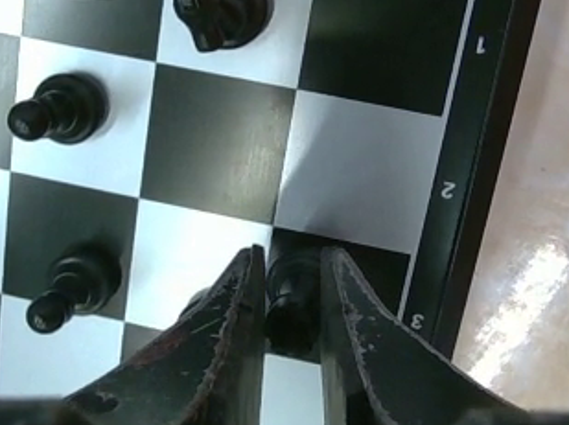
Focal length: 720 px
which way does the board located at [352, 131] need to move to get to the black pawn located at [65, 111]? left or right? Answer: left
is a 3 centimetres opening between the fingers too small for the black pawn? True or false? Answer: false
